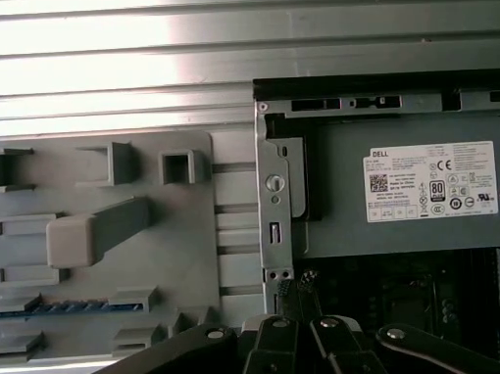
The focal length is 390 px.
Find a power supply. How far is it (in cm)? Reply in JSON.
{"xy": [411, 189], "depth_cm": 22.3}
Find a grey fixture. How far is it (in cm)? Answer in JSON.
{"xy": [97, 198], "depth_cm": 37.0}
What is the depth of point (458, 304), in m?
0.362
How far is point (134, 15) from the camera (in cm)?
38.3
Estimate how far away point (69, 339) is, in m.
0.365
